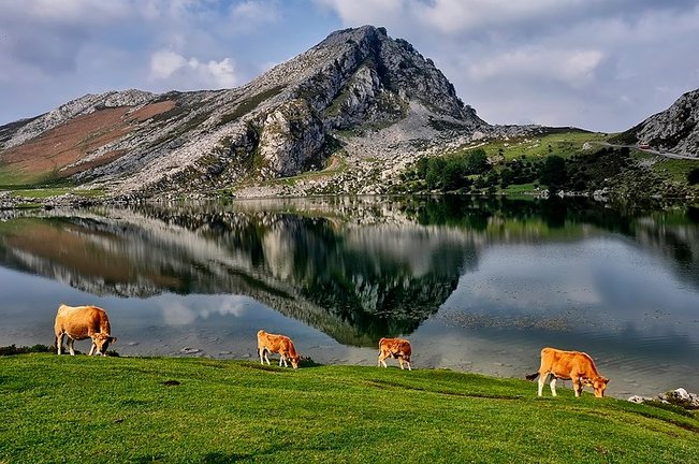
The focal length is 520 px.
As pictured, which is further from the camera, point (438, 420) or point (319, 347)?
point (319, 347)

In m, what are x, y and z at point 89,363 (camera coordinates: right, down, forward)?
(-13.49, 6.83, 26.89)

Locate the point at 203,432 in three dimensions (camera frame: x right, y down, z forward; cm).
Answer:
(-501, 688, 1778)

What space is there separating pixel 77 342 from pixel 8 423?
1547 inches

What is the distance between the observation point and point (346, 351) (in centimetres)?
5341

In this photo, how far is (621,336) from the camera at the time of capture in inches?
2127

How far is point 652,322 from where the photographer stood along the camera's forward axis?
58.4 meters

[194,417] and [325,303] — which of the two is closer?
[194,417]

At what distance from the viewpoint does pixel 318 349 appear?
54.3m

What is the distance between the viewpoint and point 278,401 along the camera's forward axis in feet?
73.2

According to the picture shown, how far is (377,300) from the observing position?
73688 millimetres

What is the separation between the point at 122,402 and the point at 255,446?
7.00 meters

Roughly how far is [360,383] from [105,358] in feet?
47.5

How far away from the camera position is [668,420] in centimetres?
2736

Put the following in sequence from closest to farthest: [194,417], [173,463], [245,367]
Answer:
[173,463] < [194,417] < [245,367]

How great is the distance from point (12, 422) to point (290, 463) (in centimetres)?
977

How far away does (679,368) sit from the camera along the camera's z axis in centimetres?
4503

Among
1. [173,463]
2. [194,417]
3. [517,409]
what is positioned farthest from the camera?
[517,409]

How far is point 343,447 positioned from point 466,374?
23820 millimetres

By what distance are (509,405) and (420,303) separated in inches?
1764

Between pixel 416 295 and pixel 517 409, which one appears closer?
pixel 517 409

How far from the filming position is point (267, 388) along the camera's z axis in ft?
83.7

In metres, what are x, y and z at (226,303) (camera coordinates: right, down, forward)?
(-17.48, 10.11, 73.31)
